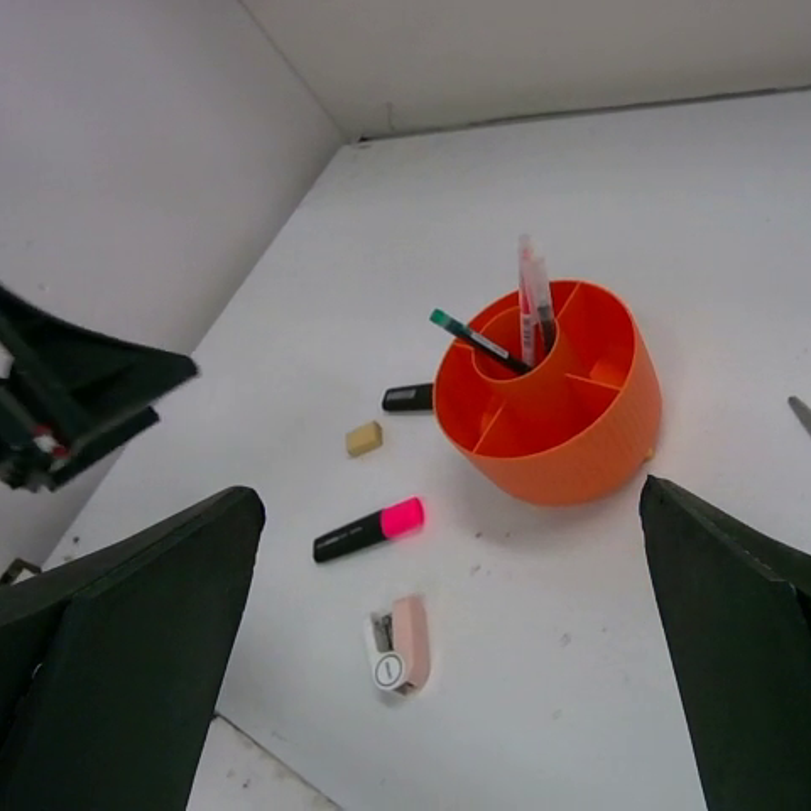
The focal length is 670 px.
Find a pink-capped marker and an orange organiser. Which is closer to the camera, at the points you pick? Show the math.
Pink-capped marker: pixel (399, 519), depth ≈ 53.5 cm
Orange organiser: pixel (549, 451), depth ≈ 40.6 cm
Comparison: 40.6 < 53.5
Closer to the camera: orange organiser
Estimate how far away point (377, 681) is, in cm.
45.3
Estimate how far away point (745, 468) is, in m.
0.442
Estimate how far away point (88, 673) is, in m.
0.084
